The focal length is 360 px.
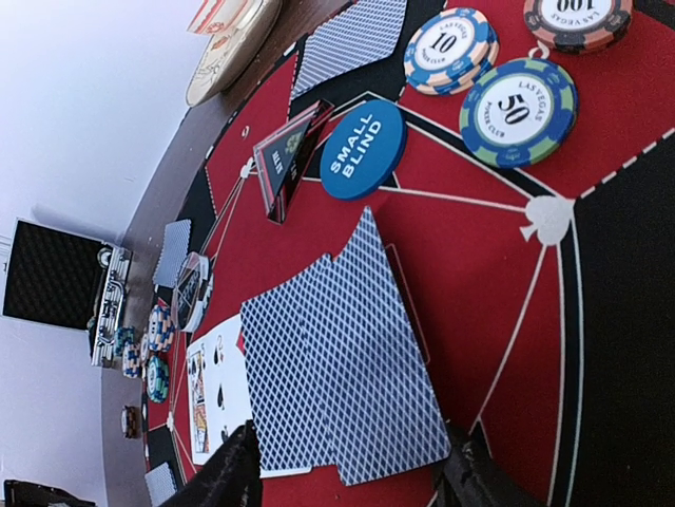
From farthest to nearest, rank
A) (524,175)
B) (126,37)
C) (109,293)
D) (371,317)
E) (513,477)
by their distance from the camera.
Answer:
(109,293) > (126,37) > (371,317) > (524,175) > (513,477)

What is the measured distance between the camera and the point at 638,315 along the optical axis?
0.213 feet

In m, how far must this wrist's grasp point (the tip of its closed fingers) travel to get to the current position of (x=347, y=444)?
0.025

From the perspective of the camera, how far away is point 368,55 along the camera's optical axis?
16.8 cm

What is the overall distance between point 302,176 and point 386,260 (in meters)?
0.083

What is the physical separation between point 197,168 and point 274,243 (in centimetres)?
21.1

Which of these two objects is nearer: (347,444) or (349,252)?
(347,444)

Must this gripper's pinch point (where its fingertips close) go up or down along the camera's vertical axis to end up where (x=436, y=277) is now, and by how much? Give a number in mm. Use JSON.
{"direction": "up", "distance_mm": 46}

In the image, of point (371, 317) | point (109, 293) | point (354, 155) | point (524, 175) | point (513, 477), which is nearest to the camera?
point (513, 477)

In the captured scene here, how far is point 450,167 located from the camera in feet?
0.387

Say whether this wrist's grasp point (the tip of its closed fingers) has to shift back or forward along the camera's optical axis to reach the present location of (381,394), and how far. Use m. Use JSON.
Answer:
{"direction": "forward", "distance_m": 0.017}

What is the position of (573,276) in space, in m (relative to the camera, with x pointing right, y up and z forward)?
(0.060, -0.007, 0.080)

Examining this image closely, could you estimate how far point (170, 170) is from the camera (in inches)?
17.64

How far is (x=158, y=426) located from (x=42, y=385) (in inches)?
19.96

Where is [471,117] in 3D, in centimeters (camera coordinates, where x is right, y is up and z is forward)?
(4.3, 4.4, 10.8)

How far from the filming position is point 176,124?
51.8cm

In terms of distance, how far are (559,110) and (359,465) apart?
0.129m

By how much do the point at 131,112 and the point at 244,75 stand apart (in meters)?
0.279

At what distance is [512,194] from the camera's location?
3.89 inches

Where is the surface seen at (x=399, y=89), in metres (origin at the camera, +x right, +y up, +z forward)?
(0.025, 0.072, 0.147)

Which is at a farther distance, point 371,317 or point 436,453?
point 371,317

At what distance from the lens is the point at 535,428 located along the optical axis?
0.249 feet

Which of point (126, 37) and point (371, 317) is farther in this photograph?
point (126, 37)

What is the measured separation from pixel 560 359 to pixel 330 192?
113mm

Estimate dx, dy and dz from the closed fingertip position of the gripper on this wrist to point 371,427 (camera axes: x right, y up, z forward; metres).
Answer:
(0.008, -0.004, 0.016)

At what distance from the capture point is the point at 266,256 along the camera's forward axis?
19.0 centimetres

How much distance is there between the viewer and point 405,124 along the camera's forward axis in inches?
5.40
